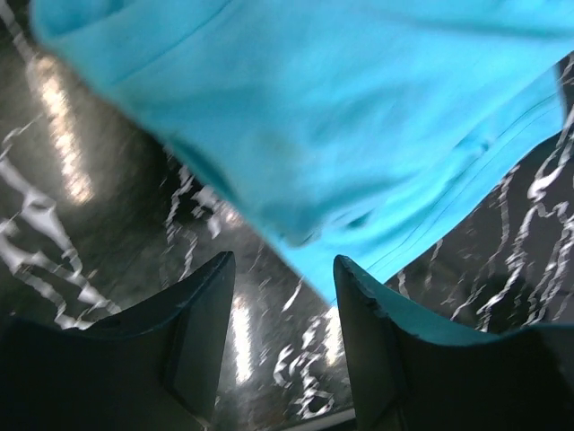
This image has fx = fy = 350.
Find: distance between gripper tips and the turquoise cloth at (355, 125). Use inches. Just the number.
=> 2.9
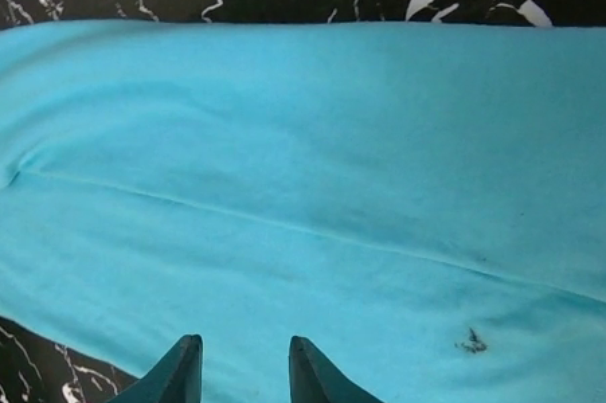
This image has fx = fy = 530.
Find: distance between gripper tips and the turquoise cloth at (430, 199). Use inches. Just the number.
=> 4.4
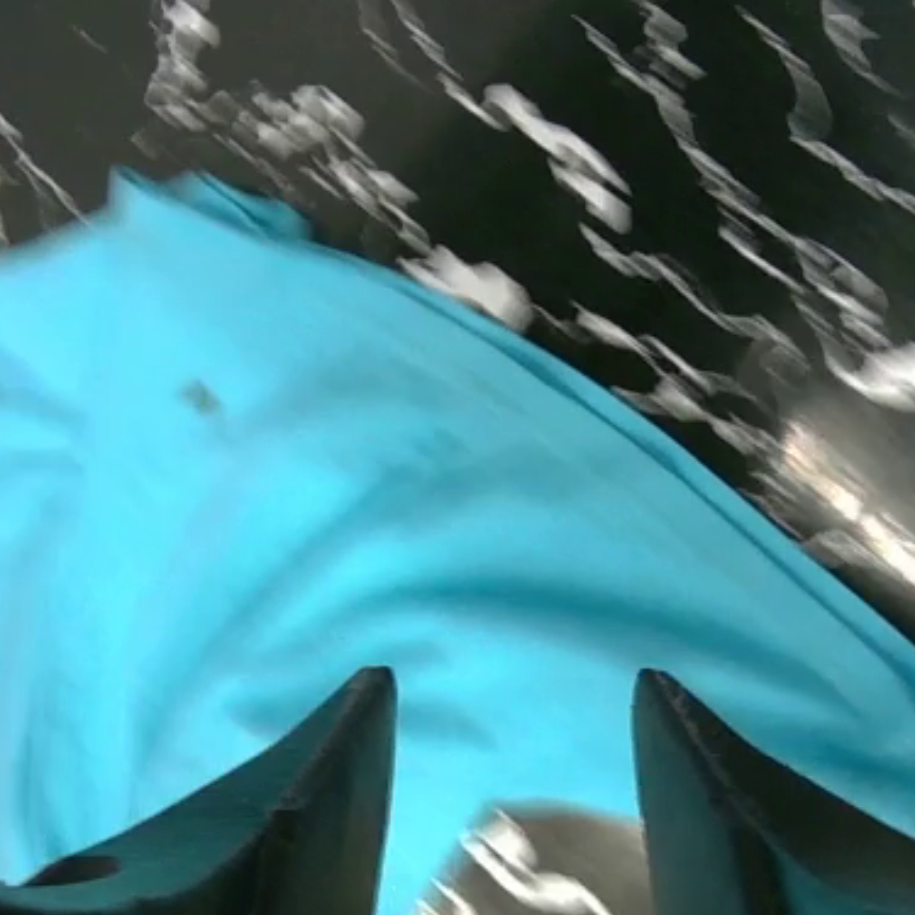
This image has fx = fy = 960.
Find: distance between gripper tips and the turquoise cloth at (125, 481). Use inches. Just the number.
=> 10.3
